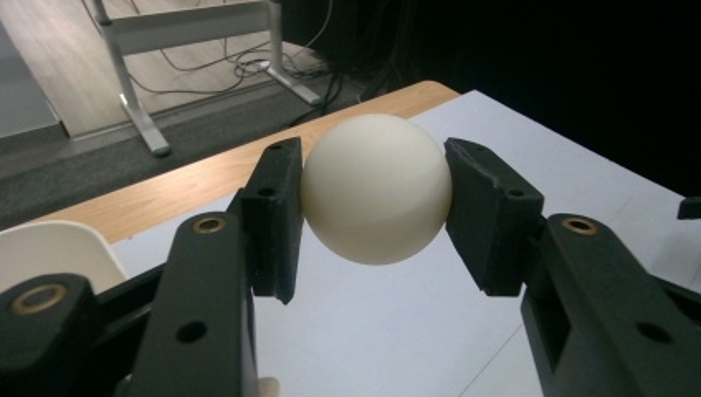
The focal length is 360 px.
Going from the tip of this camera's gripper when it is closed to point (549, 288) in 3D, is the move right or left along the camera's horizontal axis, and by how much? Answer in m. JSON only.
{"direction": "right", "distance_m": 0.037}

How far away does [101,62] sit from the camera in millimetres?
2065

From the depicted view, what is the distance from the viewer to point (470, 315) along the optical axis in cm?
32.9

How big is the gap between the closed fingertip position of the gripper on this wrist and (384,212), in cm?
1.4

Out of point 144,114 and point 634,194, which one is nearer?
point 634,194

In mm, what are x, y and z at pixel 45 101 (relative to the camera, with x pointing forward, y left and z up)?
(1422, 1218, 387)

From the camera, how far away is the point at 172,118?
1.717 meters

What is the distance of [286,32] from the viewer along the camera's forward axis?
2.061 metres

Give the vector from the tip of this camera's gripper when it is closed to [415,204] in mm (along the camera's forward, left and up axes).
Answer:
(-10, -13, -6)

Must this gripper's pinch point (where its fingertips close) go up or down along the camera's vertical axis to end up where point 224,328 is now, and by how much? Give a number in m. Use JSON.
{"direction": "down", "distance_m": 0.024}

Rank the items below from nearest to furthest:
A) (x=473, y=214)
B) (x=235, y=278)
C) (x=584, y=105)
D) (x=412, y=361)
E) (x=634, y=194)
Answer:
(x=235, y=278), (x=473, y=214), (x=412, y=361), (x=634, y=194), (x=584, y=105)

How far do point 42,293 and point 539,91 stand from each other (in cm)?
146.0

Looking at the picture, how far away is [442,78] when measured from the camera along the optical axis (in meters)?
1.651

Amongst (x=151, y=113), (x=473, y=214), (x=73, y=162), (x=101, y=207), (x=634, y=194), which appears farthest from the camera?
(x=151, y=113)

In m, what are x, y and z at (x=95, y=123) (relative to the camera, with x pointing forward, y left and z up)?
(1.625, 1.165, 0.344)

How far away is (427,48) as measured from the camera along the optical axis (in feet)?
5.313

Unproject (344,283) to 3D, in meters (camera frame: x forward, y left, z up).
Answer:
(0.340, 0.005, -0.080)

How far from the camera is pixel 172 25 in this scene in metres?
1.578

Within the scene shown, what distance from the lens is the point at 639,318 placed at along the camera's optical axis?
54 millimetres

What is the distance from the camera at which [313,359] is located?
28.5cm

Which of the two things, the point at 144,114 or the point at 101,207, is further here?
the point at 144,114

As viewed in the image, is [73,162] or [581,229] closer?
[581,229]

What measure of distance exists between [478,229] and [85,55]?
2.707m

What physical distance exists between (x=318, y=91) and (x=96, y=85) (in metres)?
1.167

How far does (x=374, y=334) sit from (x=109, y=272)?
206 millimetres

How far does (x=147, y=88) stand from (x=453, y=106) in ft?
6.021

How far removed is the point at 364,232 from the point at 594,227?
0.053m
